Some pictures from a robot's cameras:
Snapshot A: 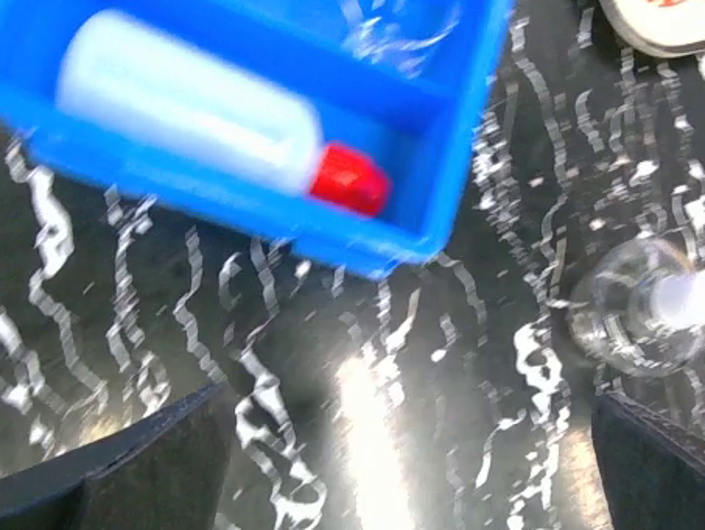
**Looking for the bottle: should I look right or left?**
left

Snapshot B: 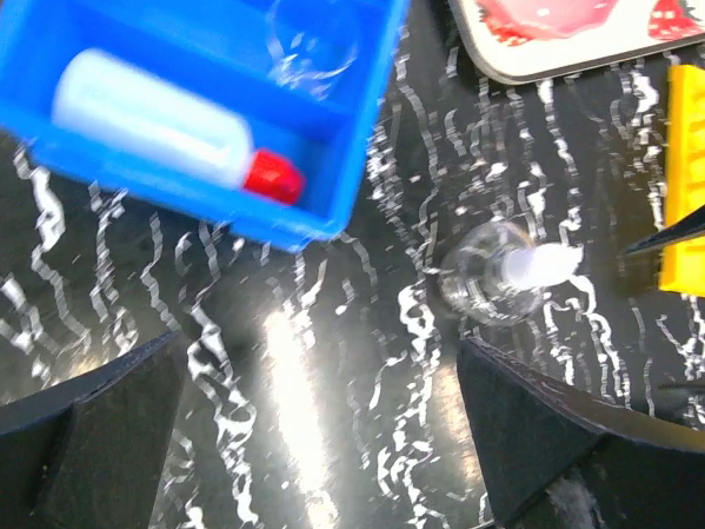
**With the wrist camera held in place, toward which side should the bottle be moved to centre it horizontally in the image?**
right

